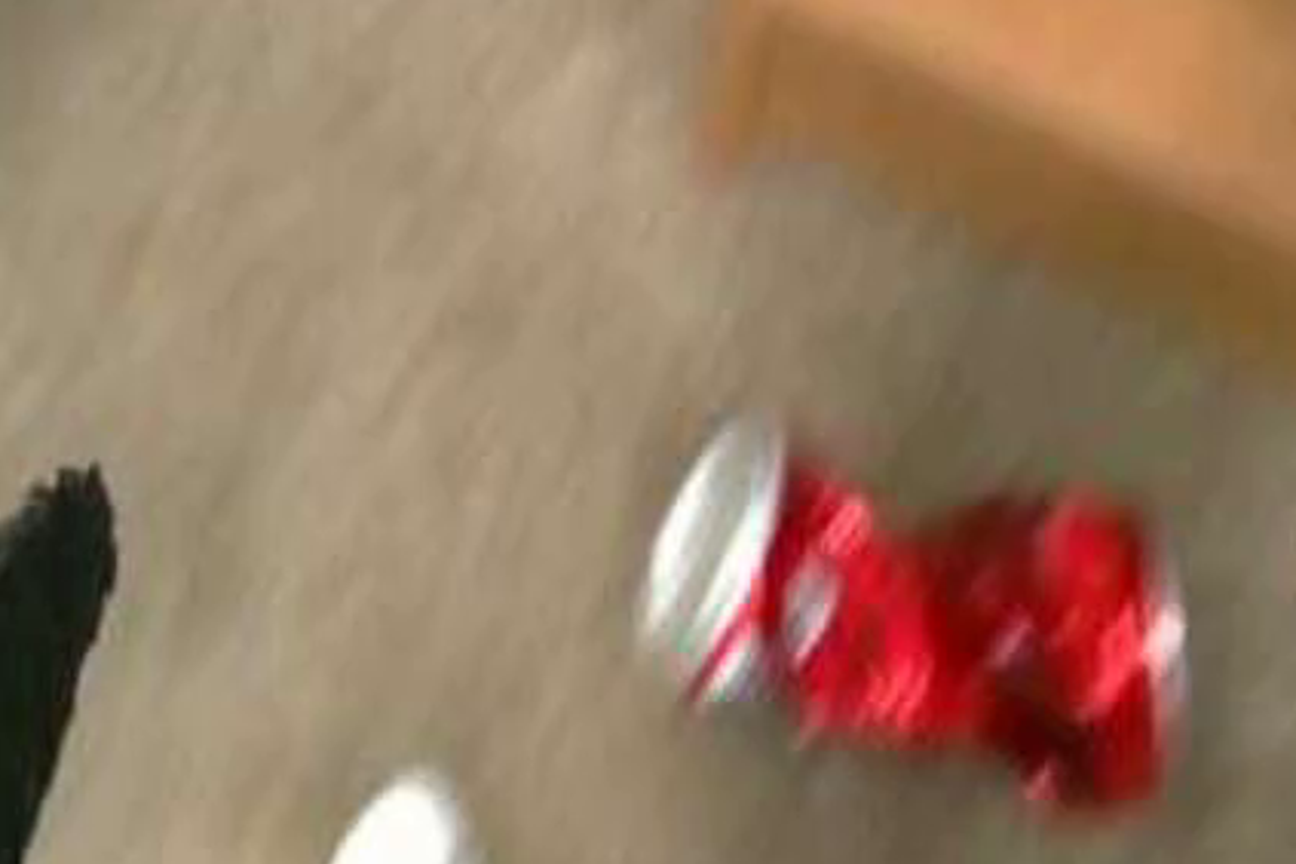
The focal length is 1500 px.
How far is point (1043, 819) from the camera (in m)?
0.394
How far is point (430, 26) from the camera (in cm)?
44.1
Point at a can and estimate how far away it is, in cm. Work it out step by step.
Location: (926, 605)
Edge pixels: (660, 526), (1183, 683)
Size in pixels = √((1183 − 660)² + (683 − 526)²) = 546 px
True size ≈ 14.3 cm
Depth = focal length × true size ÷ size in pixels = 1500 × 14.3 ÷ 546 = 39.3 cm
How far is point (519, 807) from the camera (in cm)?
38.5
